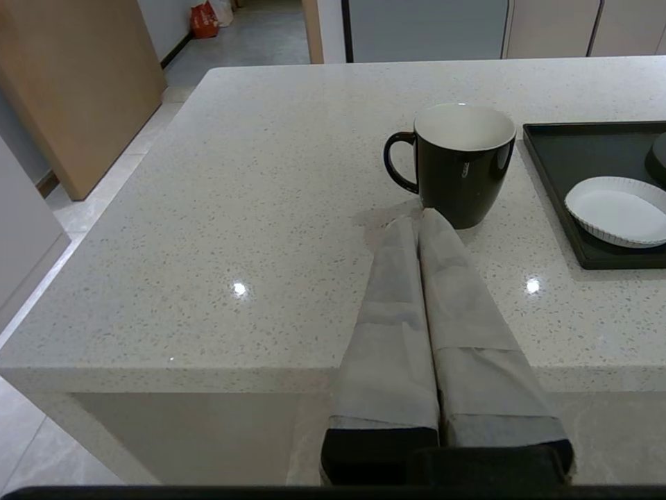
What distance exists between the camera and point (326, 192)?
1.692 ft

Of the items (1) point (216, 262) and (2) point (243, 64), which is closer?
(1) point (216, 262)

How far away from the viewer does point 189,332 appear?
38.8 cm

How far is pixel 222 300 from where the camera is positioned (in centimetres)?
40.9

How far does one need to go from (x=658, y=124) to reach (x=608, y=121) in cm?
5.8

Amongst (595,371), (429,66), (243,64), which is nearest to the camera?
(595,371)

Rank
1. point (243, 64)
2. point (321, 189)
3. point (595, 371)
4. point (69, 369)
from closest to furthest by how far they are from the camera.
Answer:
point (595, 371) < point (69, 369) < point (321, 189) < point (243, 64)

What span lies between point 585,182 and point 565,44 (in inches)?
68.15

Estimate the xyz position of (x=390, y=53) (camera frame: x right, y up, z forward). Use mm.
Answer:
(264, 863, 1982)

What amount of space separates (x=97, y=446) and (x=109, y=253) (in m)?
0.196

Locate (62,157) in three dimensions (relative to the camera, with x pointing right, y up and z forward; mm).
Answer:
(-1161, 397, 2076)

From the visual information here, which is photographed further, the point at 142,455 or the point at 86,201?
the point at 86,201

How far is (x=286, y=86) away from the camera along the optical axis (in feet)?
2.455

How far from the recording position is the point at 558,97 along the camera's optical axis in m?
0.641

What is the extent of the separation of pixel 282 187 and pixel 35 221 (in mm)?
1647

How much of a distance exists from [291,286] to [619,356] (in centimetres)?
27.3

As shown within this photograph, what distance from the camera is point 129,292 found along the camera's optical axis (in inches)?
17.00

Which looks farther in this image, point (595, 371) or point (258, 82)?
point (258, 82)

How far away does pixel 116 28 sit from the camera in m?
2.570

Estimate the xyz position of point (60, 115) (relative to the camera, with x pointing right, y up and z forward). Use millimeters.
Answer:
(-1167, 579, 2072)

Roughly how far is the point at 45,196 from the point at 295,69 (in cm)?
185.9

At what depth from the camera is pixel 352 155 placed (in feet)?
1.876

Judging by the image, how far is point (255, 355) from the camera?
1.192 feet
